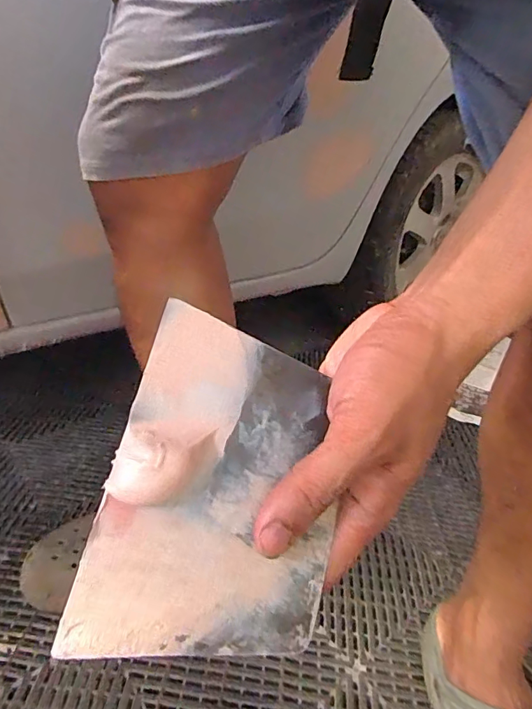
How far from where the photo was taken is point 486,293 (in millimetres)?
210

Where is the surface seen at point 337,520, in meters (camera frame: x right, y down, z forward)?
(0.031, 0.073, 0.207)

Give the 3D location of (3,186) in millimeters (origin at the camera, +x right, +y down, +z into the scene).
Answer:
(-286, -182, 514)

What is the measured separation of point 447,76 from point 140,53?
2.439 feet

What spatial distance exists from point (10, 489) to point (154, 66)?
0.618 metres

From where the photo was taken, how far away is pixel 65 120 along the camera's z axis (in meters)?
0.530

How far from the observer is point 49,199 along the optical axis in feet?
1.810

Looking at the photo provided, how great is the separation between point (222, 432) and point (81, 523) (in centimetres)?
46.2

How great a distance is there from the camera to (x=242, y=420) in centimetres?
21.0

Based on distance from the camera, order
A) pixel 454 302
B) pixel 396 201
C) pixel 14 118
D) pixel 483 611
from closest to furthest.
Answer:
pixel 454 302, pixel 483 611, pixel 14 118, pixel 396 201

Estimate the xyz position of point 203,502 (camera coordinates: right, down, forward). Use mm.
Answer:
(-26, 63, 199)

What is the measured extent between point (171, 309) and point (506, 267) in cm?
15.1

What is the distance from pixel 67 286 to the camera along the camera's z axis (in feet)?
1.953

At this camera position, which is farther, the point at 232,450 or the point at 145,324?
the point at 145,324

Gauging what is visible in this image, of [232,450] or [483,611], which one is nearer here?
[232,450]

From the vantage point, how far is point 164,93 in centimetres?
36.0

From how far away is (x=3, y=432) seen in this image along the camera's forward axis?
0.811m

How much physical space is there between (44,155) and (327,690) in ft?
2.153

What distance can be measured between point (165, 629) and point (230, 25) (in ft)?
1.315

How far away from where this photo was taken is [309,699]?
486 mm

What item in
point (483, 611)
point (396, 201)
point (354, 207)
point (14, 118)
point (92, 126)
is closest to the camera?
point (92, 126)

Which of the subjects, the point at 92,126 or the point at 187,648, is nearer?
the point at 187,648

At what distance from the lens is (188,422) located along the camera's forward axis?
20.4 cm
